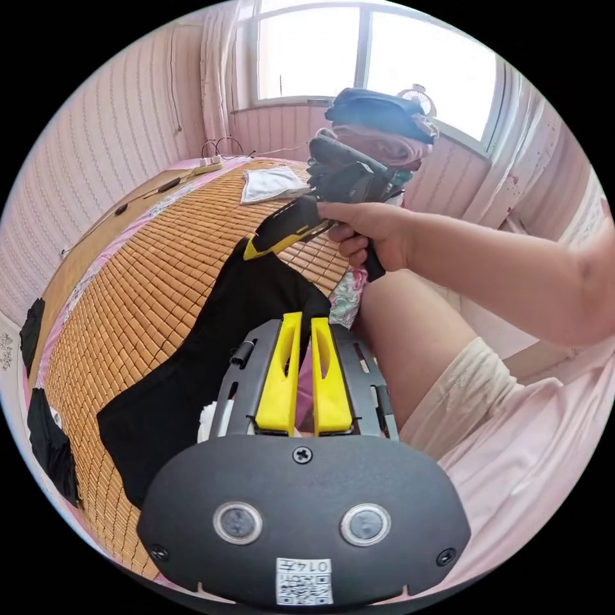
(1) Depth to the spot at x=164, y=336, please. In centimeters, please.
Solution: Depth: 32 cm.
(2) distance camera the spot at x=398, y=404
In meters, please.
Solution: Maybe 0.24 m.
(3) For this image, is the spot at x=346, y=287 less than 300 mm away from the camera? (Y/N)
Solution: N
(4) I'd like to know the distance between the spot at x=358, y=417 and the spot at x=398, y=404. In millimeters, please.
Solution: roughly 239 mm
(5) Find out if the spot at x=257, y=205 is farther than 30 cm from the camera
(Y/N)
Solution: Y
